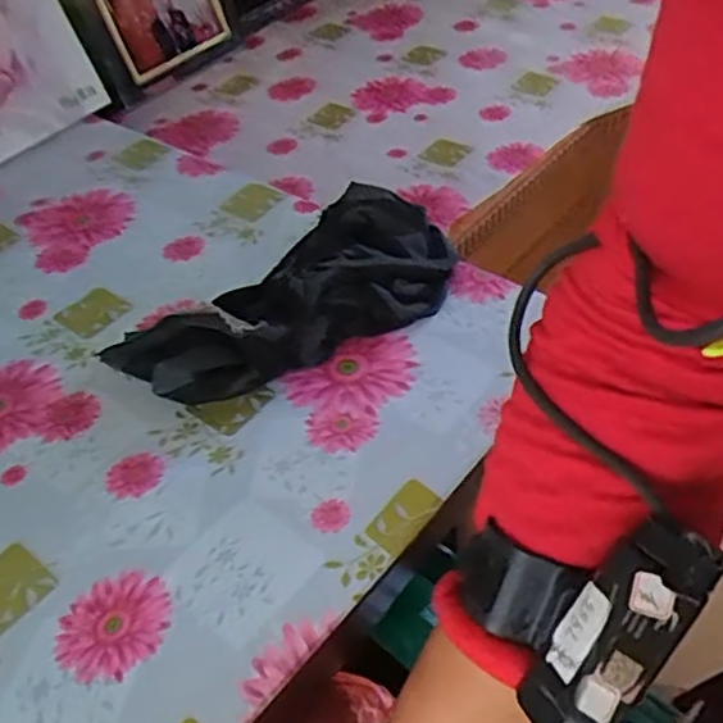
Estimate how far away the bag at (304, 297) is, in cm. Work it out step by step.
Endpoints: (153, 392), (425, 211)
Physical span ≈ 19.9 cm
Apparent span = √((425 − 153)² + (392 − 211)²) = 327 px
Focal length ≈ 770 px
Depth = focal length × physical span ÷ apparent span = 770 × 19.9 ÷ 327 = 46.9 cm
